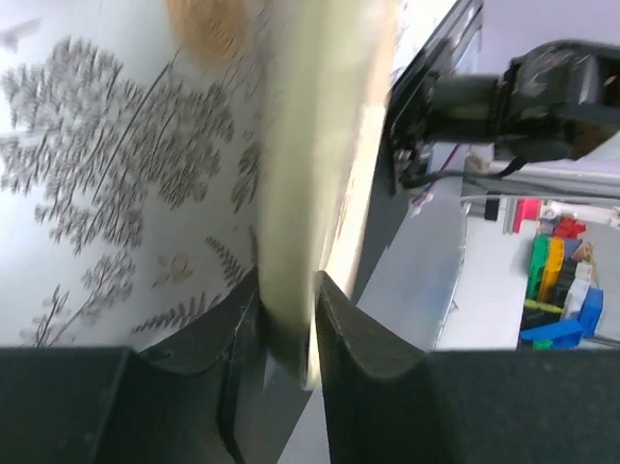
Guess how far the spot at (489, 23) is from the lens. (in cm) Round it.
59 cm
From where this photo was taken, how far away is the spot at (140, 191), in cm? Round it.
13 cm
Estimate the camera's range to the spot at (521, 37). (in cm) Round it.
58 cm
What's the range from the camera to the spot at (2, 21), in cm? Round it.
9 cm
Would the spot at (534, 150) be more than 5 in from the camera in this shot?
yes
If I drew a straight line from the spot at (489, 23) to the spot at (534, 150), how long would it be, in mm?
350 mm
